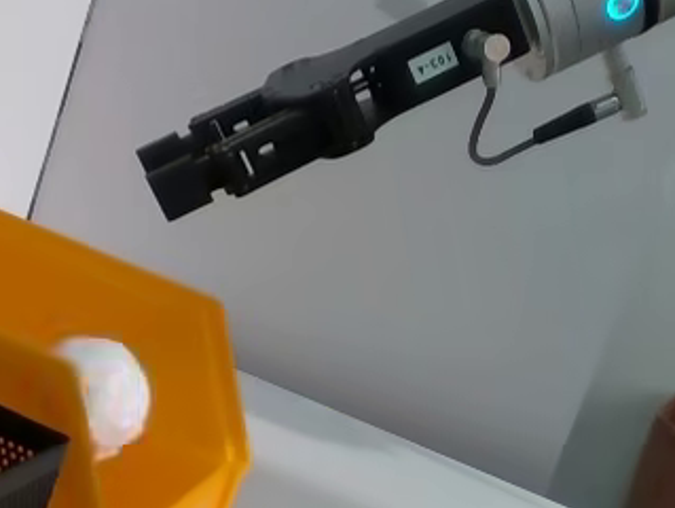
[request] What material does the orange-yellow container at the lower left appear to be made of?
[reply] It appears to be made of plastic.
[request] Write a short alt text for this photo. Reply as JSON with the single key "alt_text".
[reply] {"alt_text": "A black robot gripper on an arm in front of a grey wall, with a yellow-orange container holding a white object at the lower left."}
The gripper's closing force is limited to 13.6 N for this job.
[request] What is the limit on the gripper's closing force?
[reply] 13.6 N
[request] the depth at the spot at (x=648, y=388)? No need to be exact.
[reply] 106 inches.
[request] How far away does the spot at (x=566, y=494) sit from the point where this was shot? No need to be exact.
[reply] 109 inches.
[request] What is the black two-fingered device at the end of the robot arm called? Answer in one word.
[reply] Gripper
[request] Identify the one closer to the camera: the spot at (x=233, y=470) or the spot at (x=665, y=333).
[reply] The spot at (x=233, y=470).
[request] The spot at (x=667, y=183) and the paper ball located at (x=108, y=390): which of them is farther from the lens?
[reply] The spot at (x=667, y=183).
